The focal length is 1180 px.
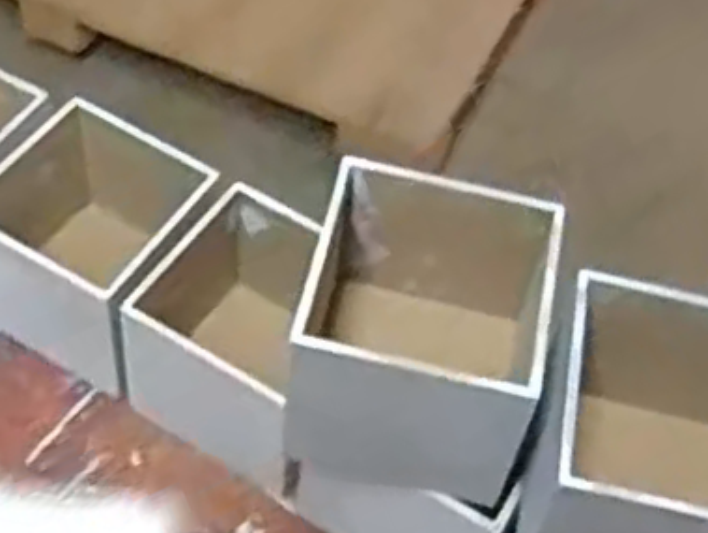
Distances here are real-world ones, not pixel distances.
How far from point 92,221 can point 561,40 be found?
3.330 ft

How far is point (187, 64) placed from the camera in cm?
155.3

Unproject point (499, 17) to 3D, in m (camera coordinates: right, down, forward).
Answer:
(0.199, -0.339, 1.584)

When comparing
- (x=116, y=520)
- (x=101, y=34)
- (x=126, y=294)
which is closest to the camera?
(x=116, y=520)

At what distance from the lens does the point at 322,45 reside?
153.6 cm

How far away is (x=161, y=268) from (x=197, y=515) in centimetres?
14.5

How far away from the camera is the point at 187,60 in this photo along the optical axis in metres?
1.554

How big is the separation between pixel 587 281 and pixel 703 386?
4.39 inches

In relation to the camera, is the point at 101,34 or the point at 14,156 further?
the point at 101,34

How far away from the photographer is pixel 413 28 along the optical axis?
1545mm

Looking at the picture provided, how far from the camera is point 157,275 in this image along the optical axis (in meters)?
0.665

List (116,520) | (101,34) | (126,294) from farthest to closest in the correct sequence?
(101,34) > (126,294) > (116,520)

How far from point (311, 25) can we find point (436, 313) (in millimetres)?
962

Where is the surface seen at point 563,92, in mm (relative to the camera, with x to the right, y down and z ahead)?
(300, -249, 1671)

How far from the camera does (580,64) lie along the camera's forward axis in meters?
1.670

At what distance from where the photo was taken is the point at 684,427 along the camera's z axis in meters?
0.626

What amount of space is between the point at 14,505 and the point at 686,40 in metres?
1.477

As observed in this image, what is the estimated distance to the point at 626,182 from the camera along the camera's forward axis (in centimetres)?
162.8

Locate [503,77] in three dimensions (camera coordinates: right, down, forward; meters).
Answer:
(0.215, -0.272, 1.676)

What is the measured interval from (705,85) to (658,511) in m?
1.260

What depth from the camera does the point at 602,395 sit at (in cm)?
62.2
